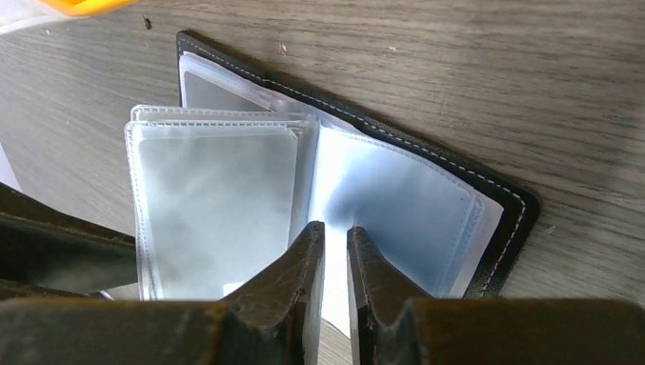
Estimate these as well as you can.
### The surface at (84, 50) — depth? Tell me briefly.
Relative to the camera, the surface at (84, 50) sits at a depth of 25.5cm.

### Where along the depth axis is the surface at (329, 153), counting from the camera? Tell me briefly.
From the viewpoint of this photo, the surface at (329, 153) is 14.2cm away.

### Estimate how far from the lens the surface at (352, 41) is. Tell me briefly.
Seen from the camera, the surface at (352, 41) lies at a depth of 12.5cm.

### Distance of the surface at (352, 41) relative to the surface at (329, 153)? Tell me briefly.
Measured in 3D, the distance from the surface at (329, 153) to the surface at (352, 41) is 3.8cm.

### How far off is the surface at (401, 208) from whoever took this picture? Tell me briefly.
The z-distance from the camera to the surface at (401, 208) is 13.0cm.

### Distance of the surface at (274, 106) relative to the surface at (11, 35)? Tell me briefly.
Taking depth into account, the surface at (11, 35) and the surface at (274, 106) are 30.2cm apart.

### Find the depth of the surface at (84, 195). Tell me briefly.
In this image, the depth of the surface at (84, 195) is roughly 37.9cm.

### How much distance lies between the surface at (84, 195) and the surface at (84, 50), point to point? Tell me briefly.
A straight line from the surface at (84, 195) to the surface at (84, 50) would be 16.9cm long.

